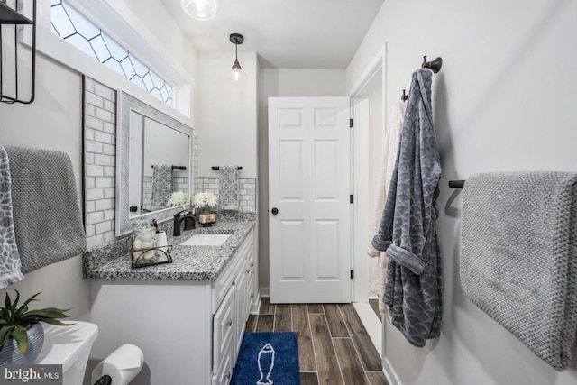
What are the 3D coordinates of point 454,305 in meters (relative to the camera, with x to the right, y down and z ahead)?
(0.69, 0.47, 1.07)

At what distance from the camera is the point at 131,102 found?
5.06ft

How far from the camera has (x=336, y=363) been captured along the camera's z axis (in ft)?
5.98

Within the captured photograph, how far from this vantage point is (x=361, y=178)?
2688 millimetres

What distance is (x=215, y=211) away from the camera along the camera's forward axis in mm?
2627

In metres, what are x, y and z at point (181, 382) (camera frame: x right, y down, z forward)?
(-0.51, 0.90, 1.22)

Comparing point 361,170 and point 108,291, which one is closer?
point 108,291

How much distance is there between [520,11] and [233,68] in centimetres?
203

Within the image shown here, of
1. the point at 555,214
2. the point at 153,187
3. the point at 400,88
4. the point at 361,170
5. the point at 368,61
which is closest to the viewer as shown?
the point at 555,214

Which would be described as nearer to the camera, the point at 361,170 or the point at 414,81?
the point at 414,81

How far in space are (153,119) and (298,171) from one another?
1415 mm

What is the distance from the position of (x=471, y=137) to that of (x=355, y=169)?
173cm

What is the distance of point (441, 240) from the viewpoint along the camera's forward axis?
116 cm

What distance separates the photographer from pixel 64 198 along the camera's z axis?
37.2 inches

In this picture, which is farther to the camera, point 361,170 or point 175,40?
point 361,170

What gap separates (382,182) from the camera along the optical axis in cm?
143

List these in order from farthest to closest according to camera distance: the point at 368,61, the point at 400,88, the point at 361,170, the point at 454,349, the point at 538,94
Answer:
the point at 361,170
the point at 368,61
the point at 400,88
the point at 454,349
the point at 538,94

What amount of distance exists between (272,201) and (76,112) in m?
1.78

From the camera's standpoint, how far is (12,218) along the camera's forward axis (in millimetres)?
753

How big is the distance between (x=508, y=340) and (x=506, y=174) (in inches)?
20.8

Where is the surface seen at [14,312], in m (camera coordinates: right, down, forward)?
(-0.78, 0.34, 0.74)

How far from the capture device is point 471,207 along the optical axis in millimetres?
829

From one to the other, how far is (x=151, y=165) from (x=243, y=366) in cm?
153
